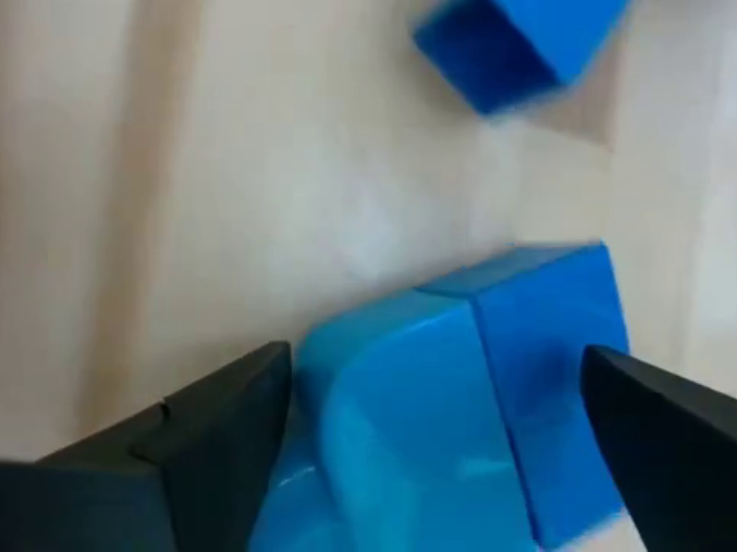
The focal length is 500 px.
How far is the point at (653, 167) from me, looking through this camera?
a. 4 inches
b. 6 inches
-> b
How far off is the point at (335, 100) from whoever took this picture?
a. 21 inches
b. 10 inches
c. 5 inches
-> c
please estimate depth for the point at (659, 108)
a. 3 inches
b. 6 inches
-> b
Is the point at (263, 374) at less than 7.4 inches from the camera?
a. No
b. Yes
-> b
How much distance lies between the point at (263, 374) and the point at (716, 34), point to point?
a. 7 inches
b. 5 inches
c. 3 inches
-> a
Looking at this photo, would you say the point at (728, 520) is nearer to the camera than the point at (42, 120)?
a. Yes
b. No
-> a
